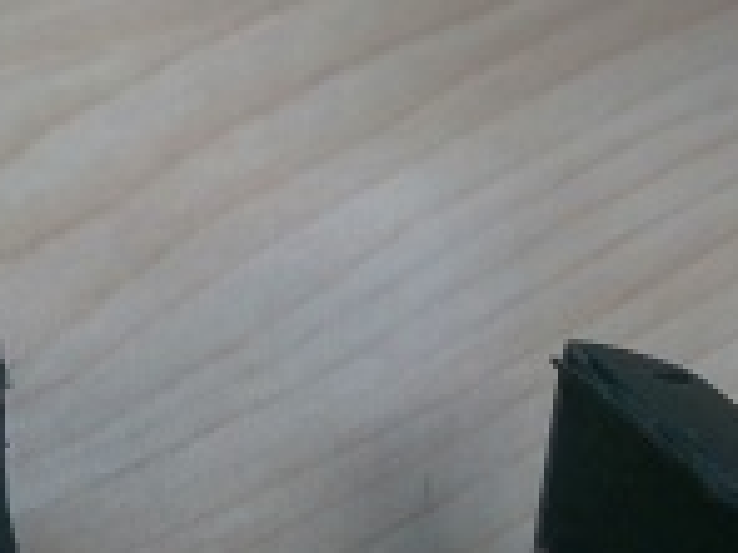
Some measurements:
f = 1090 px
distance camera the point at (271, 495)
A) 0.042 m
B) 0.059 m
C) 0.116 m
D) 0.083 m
C

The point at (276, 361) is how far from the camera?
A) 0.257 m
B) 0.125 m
B

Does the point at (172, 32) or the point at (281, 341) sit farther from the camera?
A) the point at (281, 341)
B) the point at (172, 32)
B

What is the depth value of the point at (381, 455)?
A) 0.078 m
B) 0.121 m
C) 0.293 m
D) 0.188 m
B

